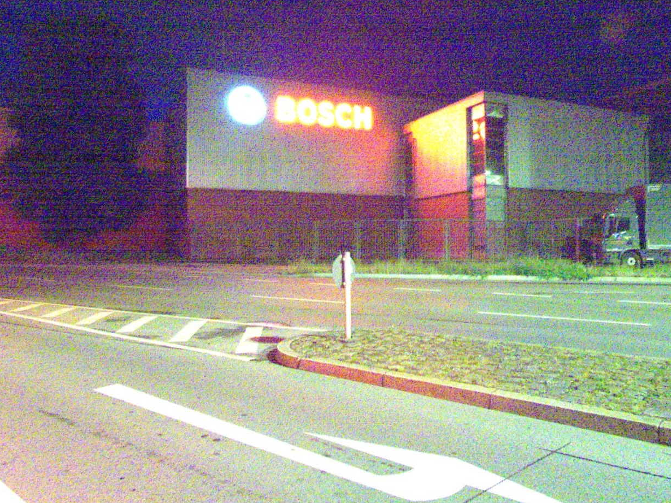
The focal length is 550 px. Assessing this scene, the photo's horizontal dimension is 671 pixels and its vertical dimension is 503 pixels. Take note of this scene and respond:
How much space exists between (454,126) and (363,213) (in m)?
9.17

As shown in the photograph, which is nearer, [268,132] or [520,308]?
[520,308]

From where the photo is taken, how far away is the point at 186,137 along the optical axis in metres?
34.1

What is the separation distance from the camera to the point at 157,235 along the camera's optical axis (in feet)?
160

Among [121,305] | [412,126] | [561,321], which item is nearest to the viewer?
[561,321]

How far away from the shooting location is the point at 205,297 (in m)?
13.8

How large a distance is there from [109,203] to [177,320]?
30.7 metres

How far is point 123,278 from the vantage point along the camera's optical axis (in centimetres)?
2034

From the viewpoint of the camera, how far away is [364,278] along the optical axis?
1963cm

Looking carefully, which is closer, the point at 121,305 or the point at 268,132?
the point at 121,305

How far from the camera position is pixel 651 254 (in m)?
22.9

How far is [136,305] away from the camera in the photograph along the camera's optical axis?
12747 millimetres

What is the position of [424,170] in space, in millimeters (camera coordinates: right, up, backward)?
(6055, 5311, -36183)

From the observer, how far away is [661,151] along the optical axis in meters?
33.7

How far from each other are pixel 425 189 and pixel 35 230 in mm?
31460

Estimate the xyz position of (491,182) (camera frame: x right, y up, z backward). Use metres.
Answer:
(9.01, 3.88, -30.73)

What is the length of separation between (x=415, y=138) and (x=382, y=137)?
2772mm

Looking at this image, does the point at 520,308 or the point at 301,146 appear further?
the point at 301,146

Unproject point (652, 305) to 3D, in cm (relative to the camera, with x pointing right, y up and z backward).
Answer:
(668, -110, -1105)

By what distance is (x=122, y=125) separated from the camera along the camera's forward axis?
1581 inches

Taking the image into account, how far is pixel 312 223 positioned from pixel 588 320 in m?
28.9

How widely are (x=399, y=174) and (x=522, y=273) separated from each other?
22151mm

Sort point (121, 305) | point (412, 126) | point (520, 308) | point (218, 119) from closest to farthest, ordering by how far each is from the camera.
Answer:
point (520, 308) < point (121, 305) < point (218, 119) < point (412, 126)
